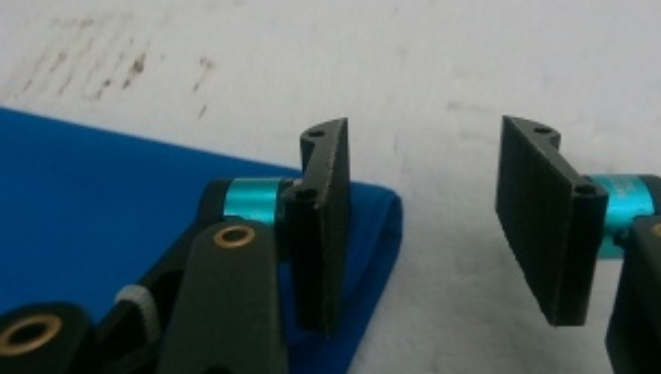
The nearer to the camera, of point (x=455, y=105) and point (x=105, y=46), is point (x=455, y=105).
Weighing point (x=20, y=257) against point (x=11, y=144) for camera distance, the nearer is point (x=20, y=257).
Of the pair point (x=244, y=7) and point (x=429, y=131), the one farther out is point (x=244, y=7).
